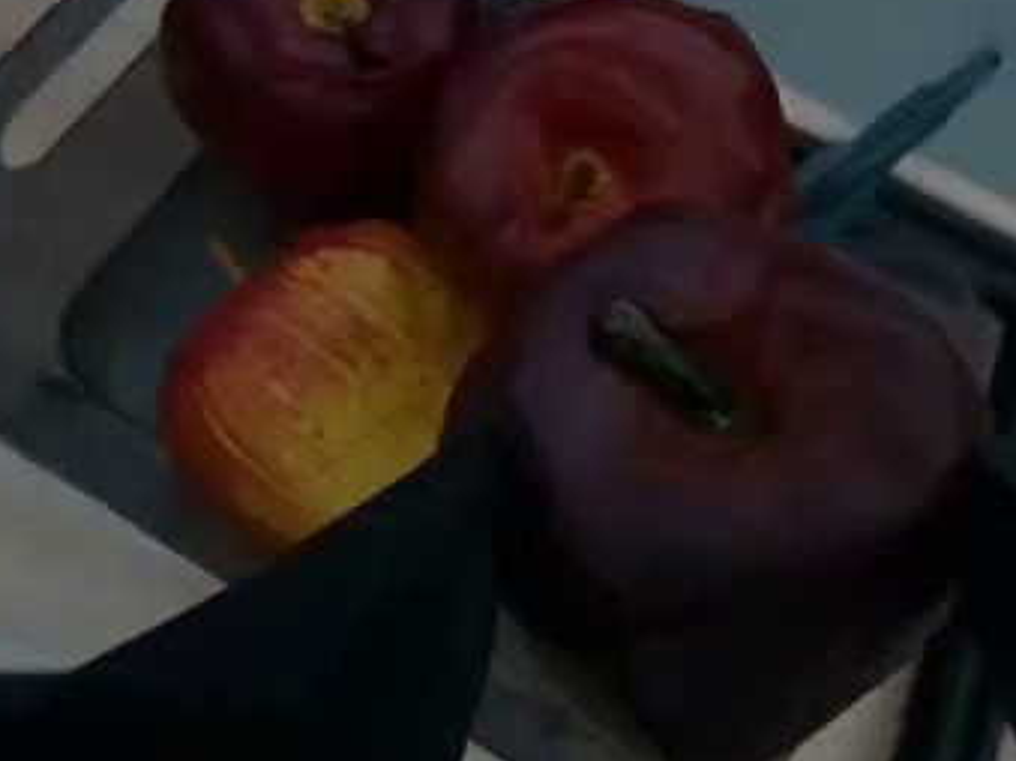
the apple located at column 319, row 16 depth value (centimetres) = 20
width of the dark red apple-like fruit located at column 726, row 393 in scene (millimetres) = 55
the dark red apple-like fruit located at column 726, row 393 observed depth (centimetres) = 11
